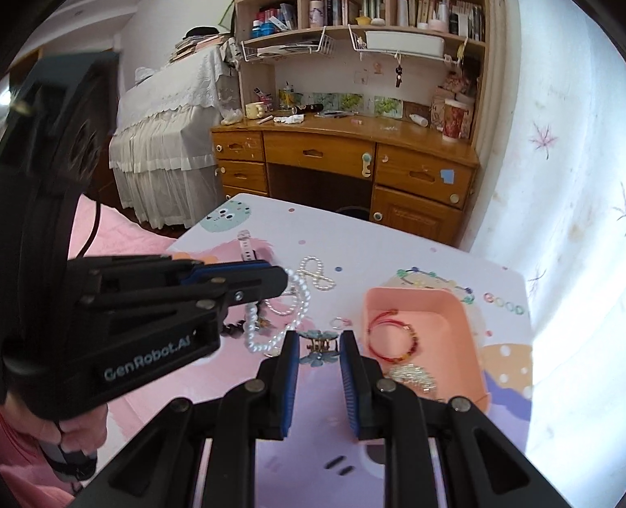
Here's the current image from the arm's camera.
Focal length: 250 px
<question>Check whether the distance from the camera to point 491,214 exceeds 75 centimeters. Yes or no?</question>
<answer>No</answer>
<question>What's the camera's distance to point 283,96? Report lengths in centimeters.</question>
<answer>It's about 124.8 centimeters away.</answer>
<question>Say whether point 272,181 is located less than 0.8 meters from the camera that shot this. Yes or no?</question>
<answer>No</answer>
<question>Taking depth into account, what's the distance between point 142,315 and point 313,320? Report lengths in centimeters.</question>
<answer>That's roughly 25.6 centimeters.</answer>
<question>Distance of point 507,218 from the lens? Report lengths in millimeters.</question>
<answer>Looks like 379 millimeters.</answer>
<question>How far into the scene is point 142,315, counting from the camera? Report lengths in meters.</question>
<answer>0.070 meters or so.</answer>
